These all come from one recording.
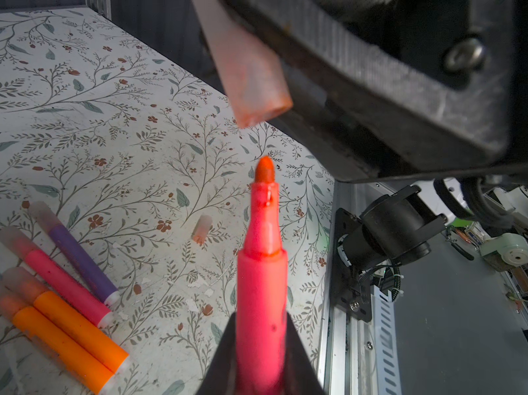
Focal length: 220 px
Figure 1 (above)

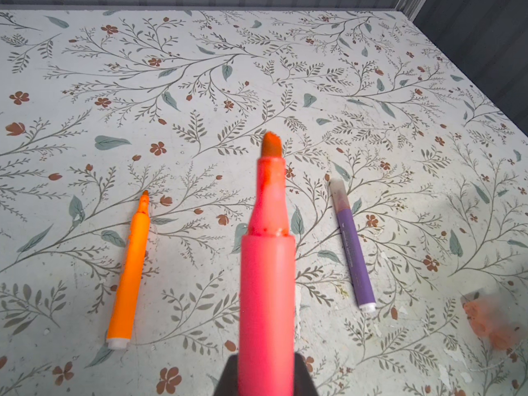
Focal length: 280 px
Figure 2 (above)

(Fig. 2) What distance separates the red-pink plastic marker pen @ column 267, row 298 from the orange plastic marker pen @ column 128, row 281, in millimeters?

175 millimeters.

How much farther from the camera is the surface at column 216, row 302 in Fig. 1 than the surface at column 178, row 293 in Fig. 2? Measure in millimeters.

43 millimeters.

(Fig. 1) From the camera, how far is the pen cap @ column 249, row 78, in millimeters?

51 millimeters.

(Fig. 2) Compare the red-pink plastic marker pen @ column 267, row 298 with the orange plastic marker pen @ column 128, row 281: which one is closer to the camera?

The red-pink plastic marker pen.

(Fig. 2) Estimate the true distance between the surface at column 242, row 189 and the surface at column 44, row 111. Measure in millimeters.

209 millimeters.

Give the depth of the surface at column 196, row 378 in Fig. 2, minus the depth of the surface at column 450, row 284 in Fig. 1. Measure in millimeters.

-299 millimeters.

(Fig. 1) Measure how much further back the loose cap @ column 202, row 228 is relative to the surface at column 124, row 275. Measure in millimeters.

67 millimeters.

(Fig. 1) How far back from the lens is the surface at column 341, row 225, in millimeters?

435 millimeters.

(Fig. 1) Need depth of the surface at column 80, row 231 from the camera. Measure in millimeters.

246 millimeters.

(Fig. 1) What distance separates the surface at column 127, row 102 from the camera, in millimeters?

390 millimeters.

